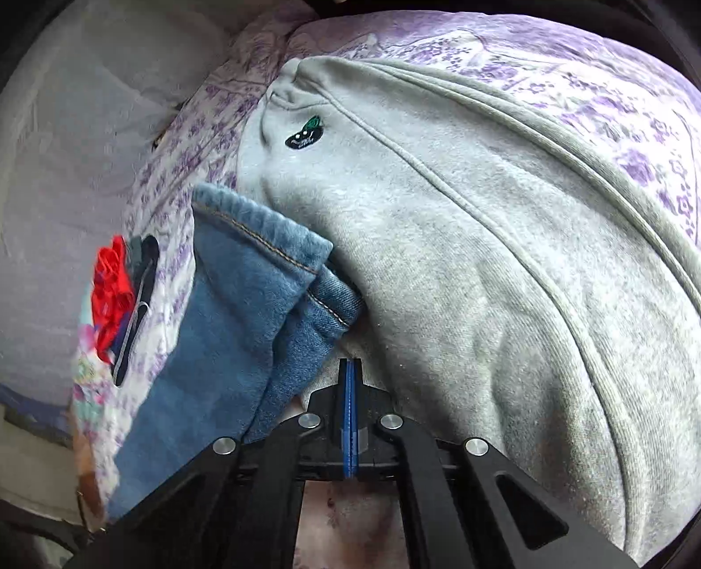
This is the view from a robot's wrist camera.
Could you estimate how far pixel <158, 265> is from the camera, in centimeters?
Around 41.5 cm.
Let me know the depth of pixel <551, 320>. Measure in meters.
Around 0.060 m.
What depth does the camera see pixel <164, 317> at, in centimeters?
Around 30.9 cm.
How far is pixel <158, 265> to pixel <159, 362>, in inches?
Around 8.8 in.
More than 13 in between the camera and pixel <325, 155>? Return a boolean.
False
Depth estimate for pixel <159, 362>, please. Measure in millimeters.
Around 275 mm.
